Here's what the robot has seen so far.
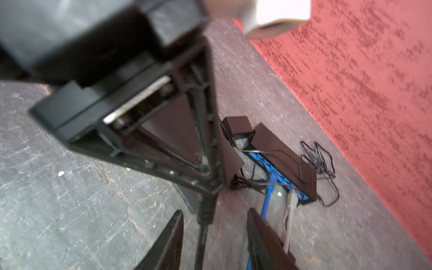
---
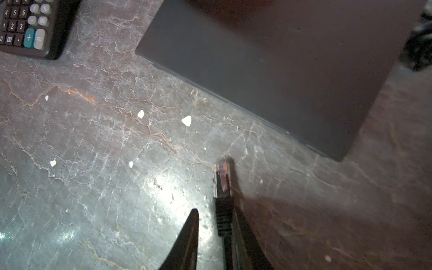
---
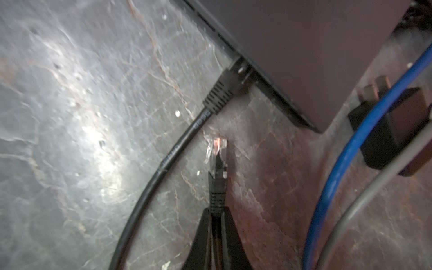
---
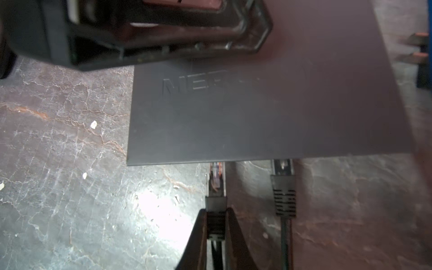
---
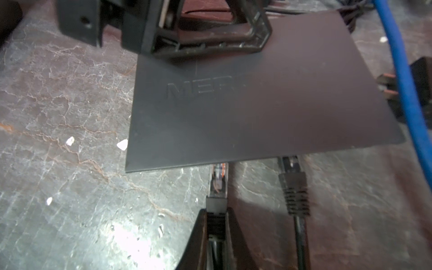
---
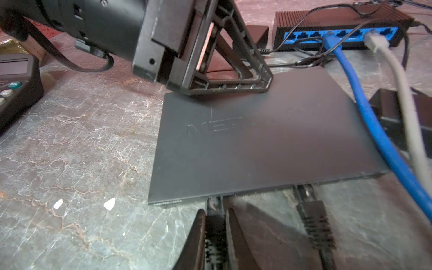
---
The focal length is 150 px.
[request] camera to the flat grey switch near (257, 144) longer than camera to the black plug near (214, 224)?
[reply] yep
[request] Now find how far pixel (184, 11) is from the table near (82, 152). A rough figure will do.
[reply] about 0.17 m
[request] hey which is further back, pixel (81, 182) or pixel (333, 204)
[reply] pixel (81, 182)
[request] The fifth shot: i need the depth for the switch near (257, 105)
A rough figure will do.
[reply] about 0.10 m
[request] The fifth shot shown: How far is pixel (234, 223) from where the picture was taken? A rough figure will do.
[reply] about 0.08 m
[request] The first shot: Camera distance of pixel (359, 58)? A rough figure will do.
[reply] about 0.36 m
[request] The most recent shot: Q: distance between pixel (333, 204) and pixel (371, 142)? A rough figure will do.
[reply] about 0.05 m
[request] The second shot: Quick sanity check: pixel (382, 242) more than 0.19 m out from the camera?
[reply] nope
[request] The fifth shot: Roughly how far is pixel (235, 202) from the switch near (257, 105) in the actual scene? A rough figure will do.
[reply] about 0.06 m
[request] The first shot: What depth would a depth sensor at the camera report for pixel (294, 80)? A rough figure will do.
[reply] about 0.48 m
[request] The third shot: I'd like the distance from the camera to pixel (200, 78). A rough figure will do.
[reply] about 0.10 m
